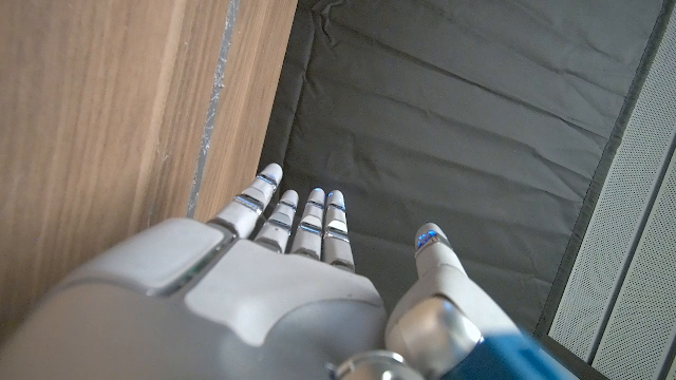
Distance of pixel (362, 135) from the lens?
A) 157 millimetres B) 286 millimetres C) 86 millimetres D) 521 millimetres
D
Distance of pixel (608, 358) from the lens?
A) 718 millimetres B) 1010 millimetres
B
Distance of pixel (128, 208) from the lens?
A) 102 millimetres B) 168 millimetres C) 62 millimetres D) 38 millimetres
B
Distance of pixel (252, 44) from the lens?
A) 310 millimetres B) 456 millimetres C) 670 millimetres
A
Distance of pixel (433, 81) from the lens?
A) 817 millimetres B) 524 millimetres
B
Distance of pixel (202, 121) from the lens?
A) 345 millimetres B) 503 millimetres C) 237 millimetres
C
